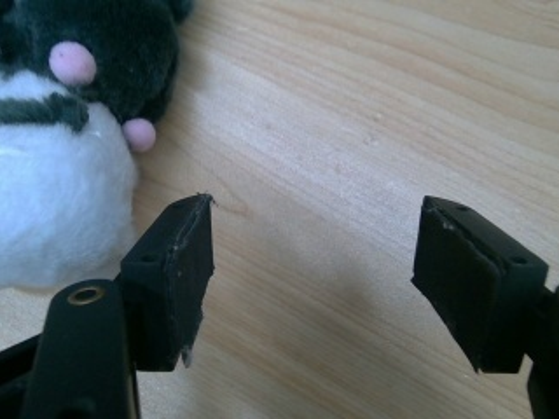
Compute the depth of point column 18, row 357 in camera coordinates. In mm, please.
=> Around 62 mm.
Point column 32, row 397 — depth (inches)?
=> Around 1.8 in.
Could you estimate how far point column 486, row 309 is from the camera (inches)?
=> Around 2.8 in.
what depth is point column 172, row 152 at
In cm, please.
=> Around 13.4 cm.
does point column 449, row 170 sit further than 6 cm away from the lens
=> Yes.
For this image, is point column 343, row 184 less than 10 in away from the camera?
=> Yes.
